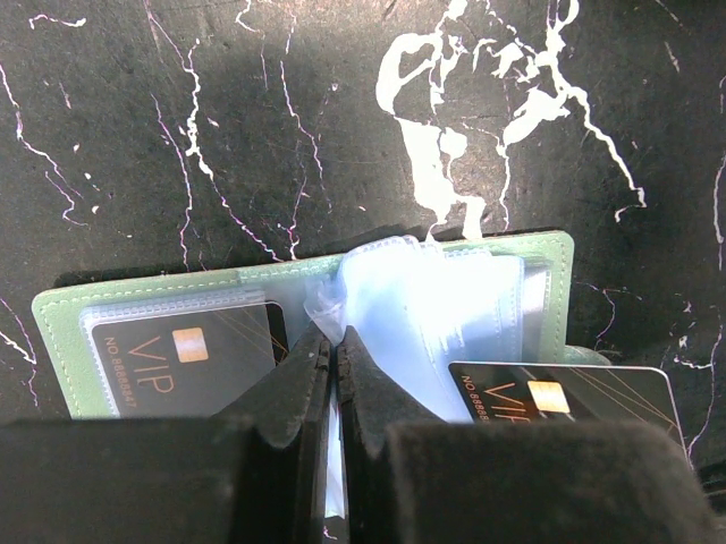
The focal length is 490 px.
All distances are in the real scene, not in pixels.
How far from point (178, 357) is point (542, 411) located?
107 millimetres

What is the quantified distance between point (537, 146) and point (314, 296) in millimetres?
77

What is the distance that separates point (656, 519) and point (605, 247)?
14.0 centimetres

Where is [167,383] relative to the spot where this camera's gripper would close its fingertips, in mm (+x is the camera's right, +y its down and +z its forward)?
(-54, 17, 6)

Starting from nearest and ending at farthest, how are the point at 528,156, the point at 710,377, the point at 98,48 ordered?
the point at 98,48, the point at 528,156, the point at 710,377

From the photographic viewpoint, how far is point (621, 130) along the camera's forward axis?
0.14m

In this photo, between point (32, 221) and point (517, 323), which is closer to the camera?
point (32, 221)

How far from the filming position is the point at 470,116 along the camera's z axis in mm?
135

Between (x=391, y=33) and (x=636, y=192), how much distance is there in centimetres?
8.7

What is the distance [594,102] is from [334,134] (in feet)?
0.24

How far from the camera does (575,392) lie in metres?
0.13

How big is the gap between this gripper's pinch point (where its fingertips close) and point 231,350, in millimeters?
32

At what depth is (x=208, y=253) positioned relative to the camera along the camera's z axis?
0.462 feet

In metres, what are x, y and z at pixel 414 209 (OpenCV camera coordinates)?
(0.015, -0.018, 0.143)

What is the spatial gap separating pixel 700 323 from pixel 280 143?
0.15 metres

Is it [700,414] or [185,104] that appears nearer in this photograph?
[185,104]

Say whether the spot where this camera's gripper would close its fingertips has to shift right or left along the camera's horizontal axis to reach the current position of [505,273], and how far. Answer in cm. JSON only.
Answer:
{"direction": "right", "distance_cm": 5.2}

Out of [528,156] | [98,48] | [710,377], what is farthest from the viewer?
[710,377]

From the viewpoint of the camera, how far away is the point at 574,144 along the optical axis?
0.14 metres

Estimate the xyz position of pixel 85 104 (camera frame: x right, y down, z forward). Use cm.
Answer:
(-7.1, -4.3, 12.1)

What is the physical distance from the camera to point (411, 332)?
148 millimetres

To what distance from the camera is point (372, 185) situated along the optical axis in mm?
139

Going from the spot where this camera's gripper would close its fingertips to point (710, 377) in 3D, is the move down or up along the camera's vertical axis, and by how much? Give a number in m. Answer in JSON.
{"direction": "down", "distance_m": 0.020}

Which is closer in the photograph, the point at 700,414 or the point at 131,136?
the point at 131,136

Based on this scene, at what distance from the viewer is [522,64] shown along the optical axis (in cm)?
13.2

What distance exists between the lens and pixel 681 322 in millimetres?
171

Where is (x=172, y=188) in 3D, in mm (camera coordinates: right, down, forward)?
(-52, -23, 133)
